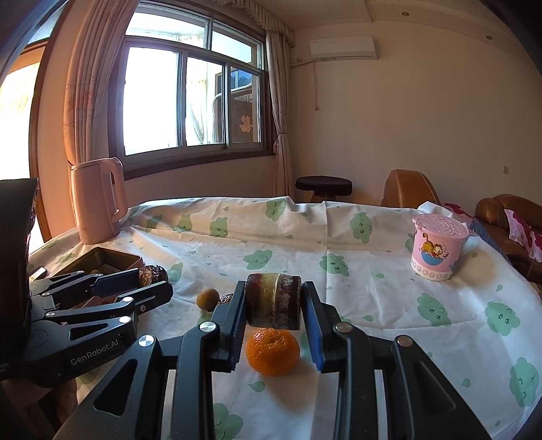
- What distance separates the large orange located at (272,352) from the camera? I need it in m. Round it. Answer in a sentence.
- From the lens, the large orange located at (272,352) is about 0.14 m away.
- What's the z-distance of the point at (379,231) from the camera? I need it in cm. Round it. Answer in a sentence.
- The point at (379,231) sits 36 cm from the camera.
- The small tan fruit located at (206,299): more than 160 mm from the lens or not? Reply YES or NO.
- YES
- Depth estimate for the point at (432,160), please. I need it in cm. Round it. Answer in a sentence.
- In camera coordinates, the point at (432,160) has a depth of 169 cm.
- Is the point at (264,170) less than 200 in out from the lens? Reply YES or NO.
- YES
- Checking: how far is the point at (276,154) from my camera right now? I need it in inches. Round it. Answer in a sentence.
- The distance between the lens and the point at (276,154) is 90 in.
